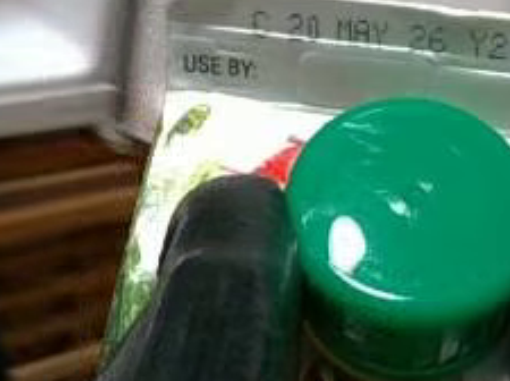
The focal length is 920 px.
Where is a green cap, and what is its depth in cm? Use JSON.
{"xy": [411, 200], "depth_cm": 9.2}
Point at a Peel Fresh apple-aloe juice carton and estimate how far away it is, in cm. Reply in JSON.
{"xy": [411, 123], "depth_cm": 9.9}
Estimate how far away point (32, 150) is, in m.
0.53
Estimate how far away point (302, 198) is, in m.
0.09
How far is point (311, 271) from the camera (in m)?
0.09
